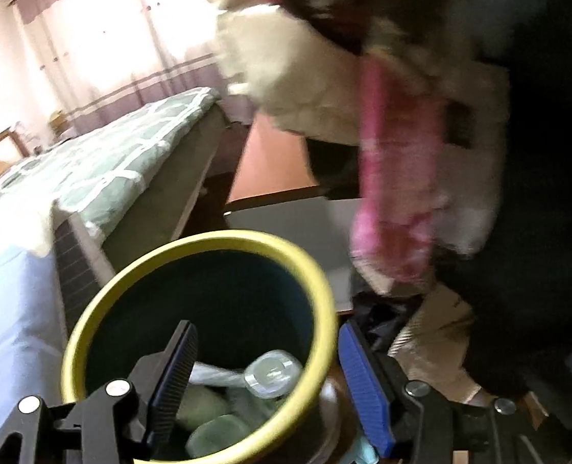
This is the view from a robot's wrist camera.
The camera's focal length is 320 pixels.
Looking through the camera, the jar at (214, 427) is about 29.9 centimeters away.
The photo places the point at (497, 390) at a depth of 20.9 centimeters.
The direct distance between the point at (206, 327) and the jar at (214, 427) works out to 12.0 centimeters.
